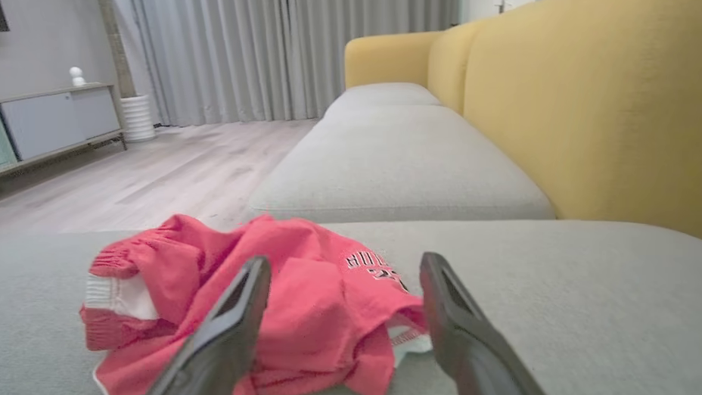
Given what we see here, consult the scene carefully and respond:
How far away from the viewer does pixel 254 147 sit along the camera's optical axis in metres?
2.686

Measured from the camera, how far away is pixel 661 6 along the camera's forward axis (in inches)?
19.73

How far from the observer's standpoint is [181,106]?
3879 millimetres

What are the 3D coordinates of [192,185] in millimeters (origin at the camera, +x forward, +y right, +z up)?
(1968, -841, 65)

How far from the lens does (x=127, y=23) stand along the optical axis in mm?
3546

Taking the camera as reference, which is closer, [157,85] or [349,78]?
[349,78]

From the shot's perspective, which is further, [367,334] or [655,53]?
[655,53]

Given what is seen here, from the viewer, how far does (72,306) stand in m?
0.318

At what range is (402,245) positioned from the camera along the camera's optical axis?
0.397 meters

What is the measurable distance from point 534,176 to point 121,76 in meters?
3.401

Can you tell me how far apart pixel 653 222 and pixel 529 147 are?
309 mm

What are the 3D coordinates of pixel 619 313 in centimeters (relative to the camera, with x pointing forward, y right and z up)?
(28.5, 21.0, -9.1)

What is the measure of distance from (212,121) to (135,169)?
168.8cm

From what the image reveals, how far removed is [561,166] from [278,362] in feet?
2.096

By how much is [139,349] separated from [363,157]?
0.630 m

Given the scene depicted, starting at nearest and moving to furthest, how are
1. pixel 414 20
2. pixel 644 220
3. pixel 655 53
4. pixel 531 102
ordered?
1. pixel 655 53
2. pixel 644 220
3. pixel 531 102
4. pixel 414 20

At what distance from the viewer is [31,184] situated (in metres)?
2.186

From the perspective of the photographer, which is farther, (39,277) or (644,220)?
(644,220)

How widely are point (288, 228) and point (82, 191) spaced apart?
88.44 inches

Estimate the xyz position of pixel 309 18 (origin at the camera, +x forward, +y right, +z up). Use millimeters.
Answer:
(3543, -378, 1615)

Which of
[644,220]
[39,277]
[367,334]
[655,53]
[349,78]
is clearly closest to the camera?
[367,334]

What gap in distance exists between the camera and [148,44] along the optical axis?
3708 millimetres

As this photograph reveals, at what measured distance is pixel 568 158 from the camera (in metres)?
0.655
